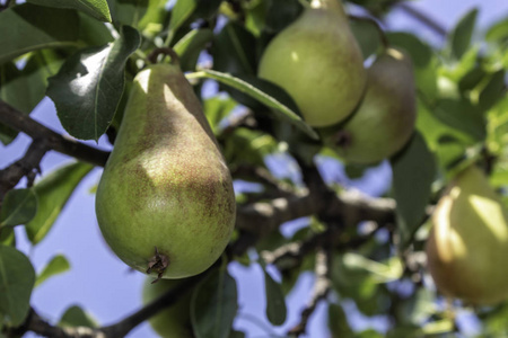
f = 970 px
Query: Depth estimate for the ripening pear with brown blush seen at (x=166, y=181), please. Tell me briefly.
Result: Roughly 0.408 metres from the viewpoint.
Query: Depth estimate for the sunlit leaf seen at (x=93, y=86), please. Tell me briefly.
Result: Roughly 0.450 metres from the viewpoint.
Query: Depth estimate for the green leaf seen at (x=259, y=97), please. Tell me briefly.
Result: Roughly 0.471 metres from the viewpoint.
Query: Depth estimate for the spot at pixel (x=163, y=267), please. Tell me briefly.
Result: Roughly 0.411 metres from the viewpoint.
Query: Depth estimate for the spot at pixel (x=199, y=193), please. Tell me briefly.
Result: Roughly 0.409 metres from the viewpoint.
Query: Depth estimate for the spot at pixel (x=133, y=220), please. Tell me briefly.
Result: Roughly 0.407 metres from the viewpoint.
